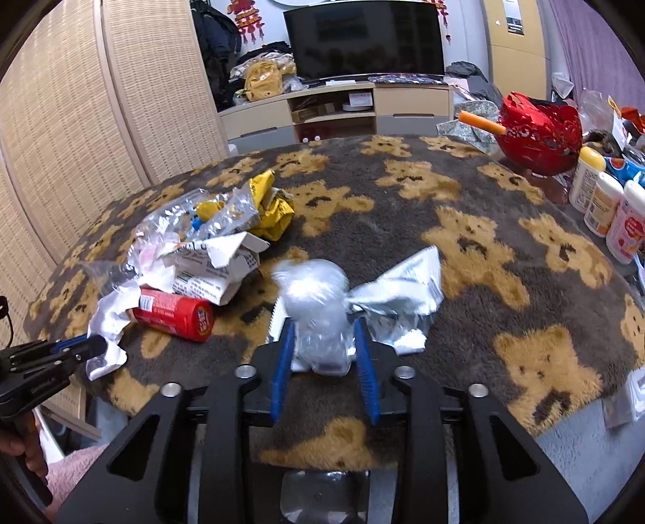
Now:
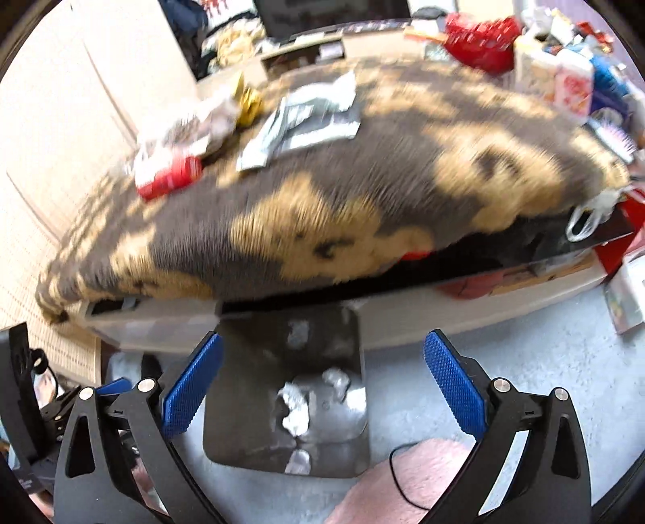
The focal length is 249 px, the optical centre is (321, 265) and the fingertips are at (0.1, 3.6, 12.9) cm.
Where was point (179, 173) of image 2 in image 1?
[184, 323]
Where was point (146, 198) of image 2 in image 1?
[145, 323]
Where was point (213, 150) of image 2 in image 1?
[229, 297]
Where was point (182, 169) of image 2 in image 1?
[189, 321]
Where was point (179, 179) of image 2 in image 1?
[185, 332]
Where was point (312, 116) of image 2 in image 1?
[388, 315]
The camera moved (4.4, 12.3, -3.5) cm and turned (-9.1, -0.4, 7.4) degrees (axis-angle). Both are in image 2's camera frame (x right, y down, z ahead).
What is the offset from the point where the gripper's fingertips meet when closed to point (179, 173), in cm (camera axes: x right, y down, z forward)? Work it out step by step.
Match in image 1: (184, 323)
Lens distortion: too large to triangulate
Estimated depth ≈ 20.6 cm
Right of the camera ≈ -14.2 cm
Down from the camera ≈ -9.2 cm
Offset = (right, down, depth) − fingertips = (-14.2, -9.2, 20.6) − (0.1, 3.6, 12.9) = (-14.3, -12.8, 7.7) cm
Between the fingers? no
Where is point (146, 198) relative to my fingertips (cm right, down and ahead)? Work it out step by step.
Match in image 1: (145, 323)
Lens distortion: too large to triangulate
Estimated depth ≈ 22.9 cm
Right of the camera ≈ -20.3 cm
Down from the camera ≈ -7.7 cm
Offset = (right, down, depth) − fingertips = (-20.3, -7.7, 22.9) − (0.1, 3.6, 12.9) = (-20.4, -11.3, 10.0) cm
Between the fingers? no
